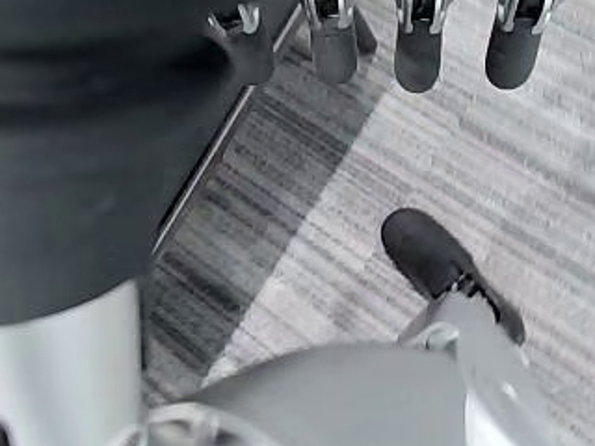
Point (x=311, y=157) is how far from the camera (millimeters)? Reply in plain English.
654 mm from the camera.
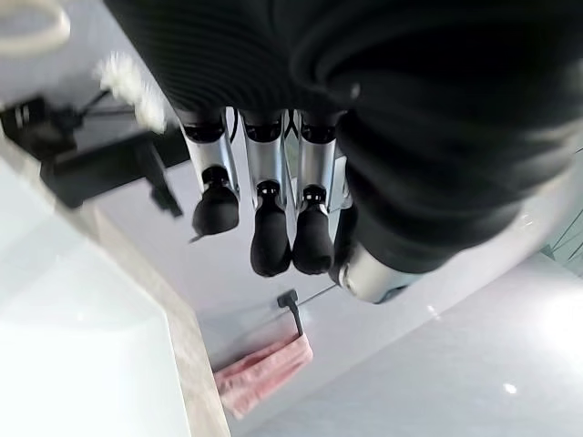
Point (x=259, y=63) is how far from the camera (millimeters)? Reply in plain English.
71 mm from the camera.
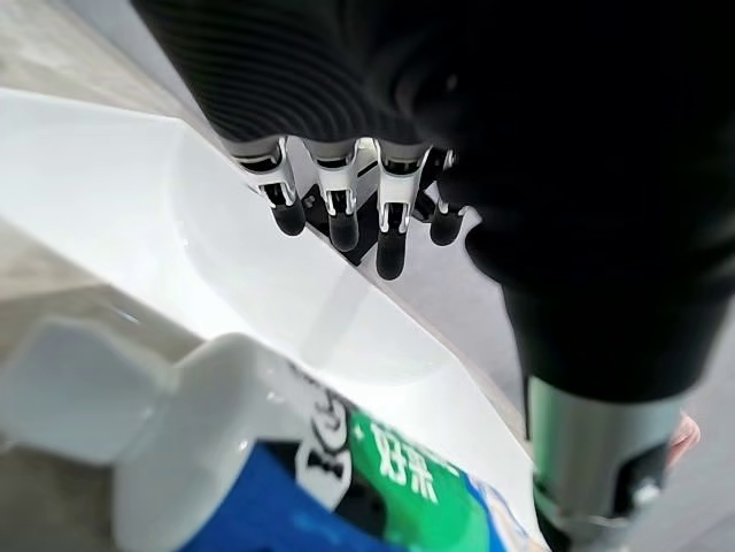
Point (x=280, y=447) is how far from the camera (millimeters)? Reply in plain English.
64 mm from the camera.
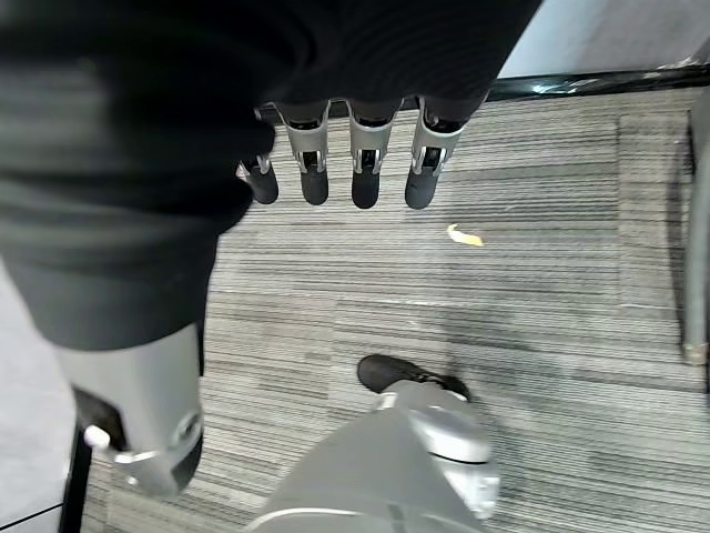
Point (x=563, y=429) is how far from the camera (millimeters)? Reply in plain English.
523 mm from the camera.
